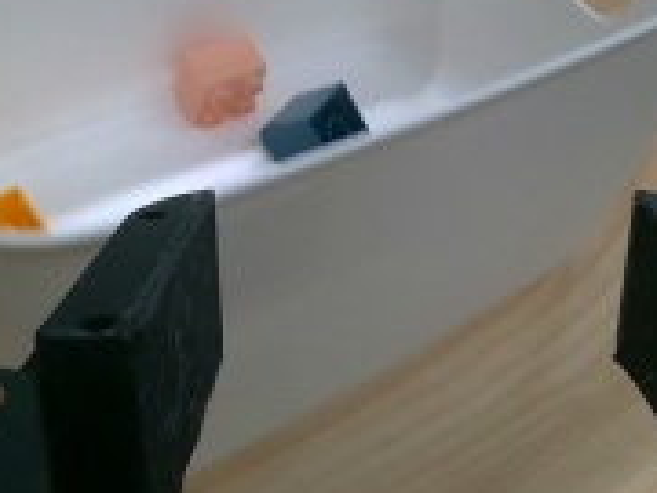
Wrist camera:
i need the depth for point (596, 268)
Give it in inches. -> Approx. 13.3 in
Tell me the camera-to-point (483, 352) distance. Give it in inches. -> Approx. 12.0 in
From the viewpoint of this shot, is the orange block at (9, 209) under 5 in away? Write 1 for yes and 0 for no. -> 0
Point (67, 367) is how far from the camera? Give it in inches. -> Approx. 2.8 in
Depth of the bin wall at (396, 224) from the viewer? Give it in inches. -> Approx. 7.6 in
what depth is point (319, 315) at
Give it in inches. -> Approx. 8.3 in
